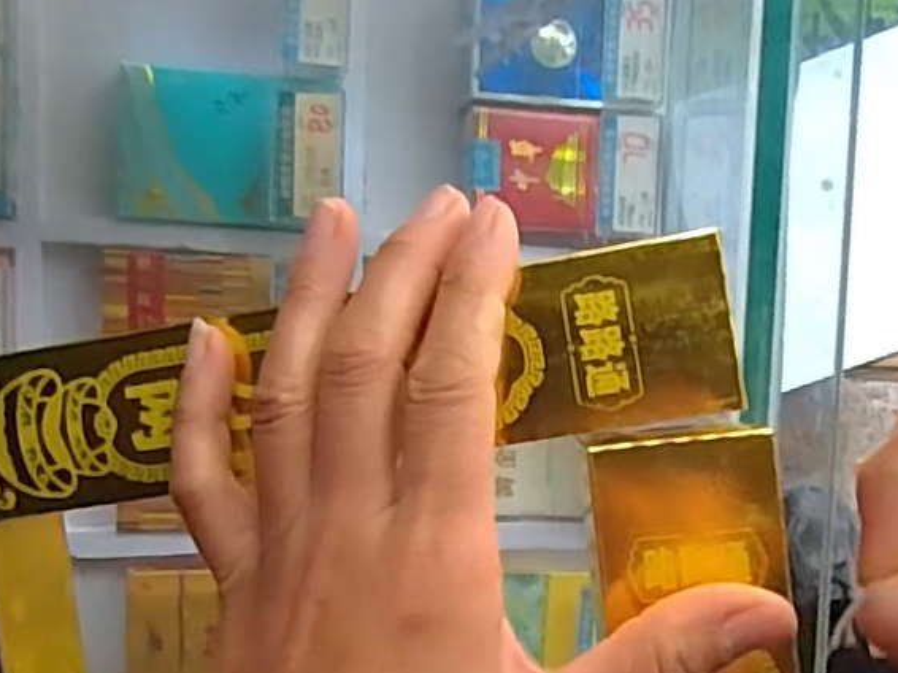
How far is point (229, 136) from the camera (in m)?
0.408
